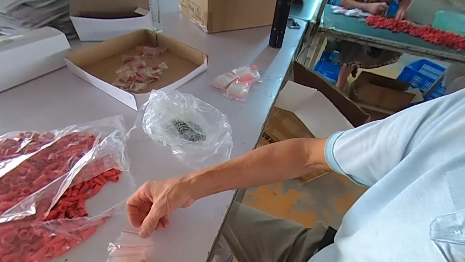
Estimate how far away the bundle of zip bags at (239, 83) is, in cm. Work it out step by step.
Edges: (212, 82), (260, 82)
Real size ≈ 17.9 cm
Size in pixels = 260 - 212 = 48 px
Focal length ≈ 210 px
Depth = focal length × real size / size in pixels = 210 × 17.9 / 48 = 78.3 cm
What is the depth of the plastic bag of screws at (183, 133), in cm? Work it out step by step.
Edges: (145, 105), (231, 151)
Real size ≈ 24.7 cm
Size in pixels = √((231 - 145)² + (151 - 105)²) = 98 px
Depth = focal length × real size / size in pixels = 210 × 24.7 / 98 = 52.9 cm
